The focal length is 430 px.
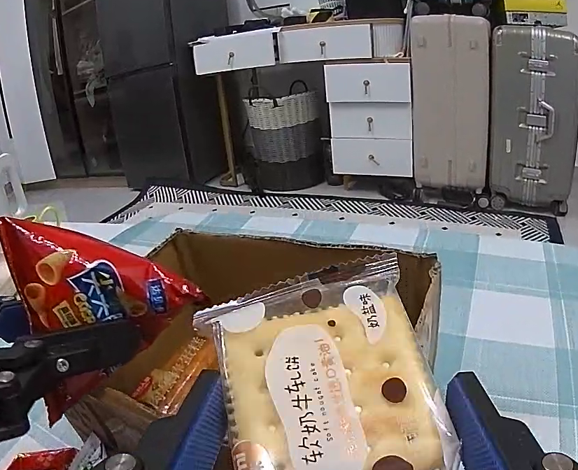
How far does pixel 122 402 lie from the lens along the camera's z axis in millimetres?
179

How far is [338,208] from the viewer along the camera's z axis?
207.1cm

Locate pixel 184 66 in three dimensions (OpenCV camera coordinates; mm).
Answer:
(-624, -982, 2325)

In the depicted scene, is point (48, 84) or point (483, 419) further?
point (48, 84)

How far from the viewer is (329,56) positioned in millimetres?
1956

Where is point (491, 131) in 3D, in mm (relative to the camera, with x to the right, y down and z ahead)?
(882, -479, 1717)

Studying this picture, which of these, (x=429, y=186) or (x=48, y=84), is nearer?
(x=429, y=186)

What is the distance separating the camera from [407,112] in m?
1.947

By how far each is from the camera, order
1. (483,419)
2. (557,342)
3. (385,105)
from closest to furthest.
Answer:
(483,419)
(557,342)
(385,105)

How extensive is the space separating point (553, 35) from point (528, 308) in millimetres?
1573

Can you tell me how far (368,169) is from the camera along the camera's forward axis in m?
2.163

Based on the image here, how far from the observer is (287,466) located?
0.312ft

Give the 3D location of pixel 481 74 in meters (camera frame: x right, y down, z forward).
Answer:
(0.817, -0.722, 1.651)

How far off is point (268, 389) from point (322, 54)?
81.88 inches

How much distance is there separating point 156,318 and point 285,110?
216.2cm

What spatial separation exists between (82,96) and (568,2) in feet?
10.671

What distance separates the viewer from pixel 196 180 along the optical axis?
2.597 meters

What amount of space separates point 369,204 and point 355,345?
199.4cm

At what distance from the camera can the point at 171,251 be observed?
1.118 feet

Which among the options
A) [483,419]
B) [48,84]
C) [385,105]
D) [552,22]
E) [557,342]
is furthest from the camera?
[48,84]

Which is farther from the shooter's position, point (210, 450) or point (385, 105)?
point (385, 105)

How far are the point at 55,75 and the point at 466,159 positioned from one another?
3082mm

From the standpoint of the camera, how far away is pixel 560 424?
0.241m
